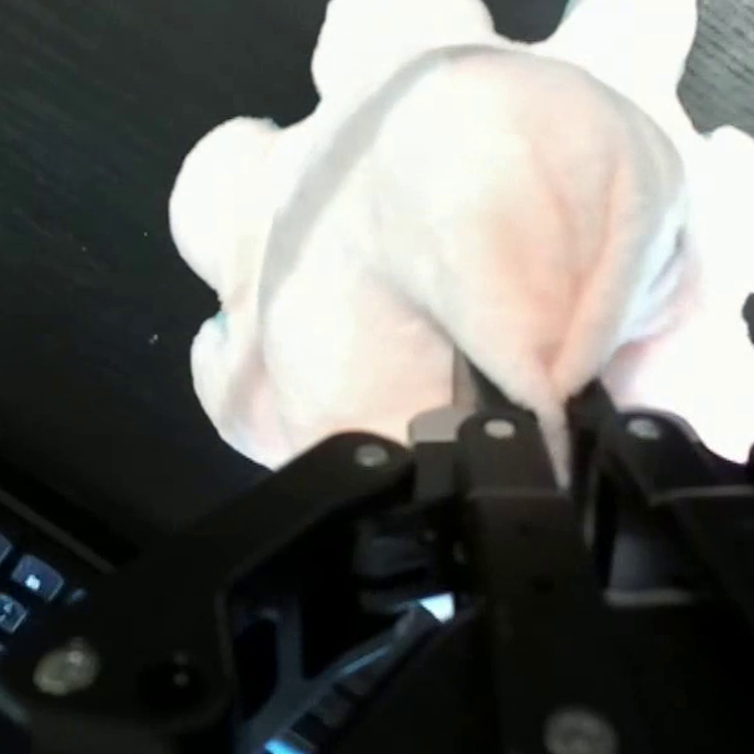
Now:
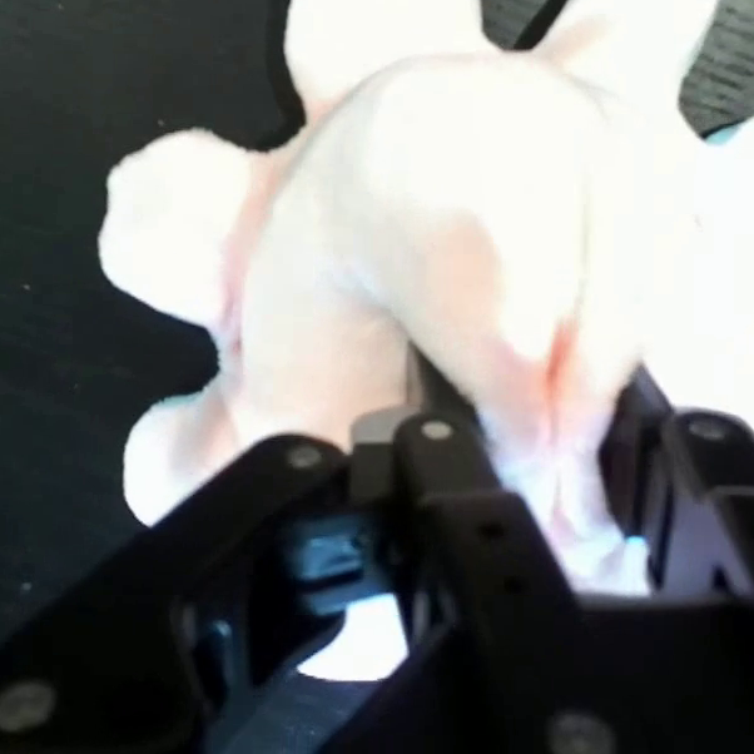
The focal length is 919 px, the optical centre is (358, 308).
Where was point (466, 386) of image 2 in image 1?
moved
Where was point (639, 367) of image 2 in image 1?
moved
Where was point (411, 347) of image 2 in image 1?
moved
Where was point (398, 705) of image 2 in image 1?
on the gripper
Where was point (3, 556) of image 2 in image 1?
hidden
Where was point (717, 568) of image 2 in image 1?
on the gripper
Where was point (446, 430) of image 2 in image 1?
on the gripper
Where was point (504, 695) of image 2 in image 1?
on the gripper
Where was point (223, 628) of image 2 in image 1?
on the gripper
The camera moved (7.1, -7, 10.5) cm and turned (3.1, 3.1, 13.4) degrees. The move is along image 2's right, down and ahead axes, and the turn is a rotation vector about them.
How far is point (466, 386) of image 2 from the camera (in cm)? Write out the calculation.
Match in image 1: it moved, so can't triangulate
Depth by eye ≈ 14.7 cm
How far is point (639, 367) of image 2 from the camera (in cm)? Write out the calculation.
Match in image 1: it moved, so can't triangulate
Depth by eye ≈ 15.3 cm
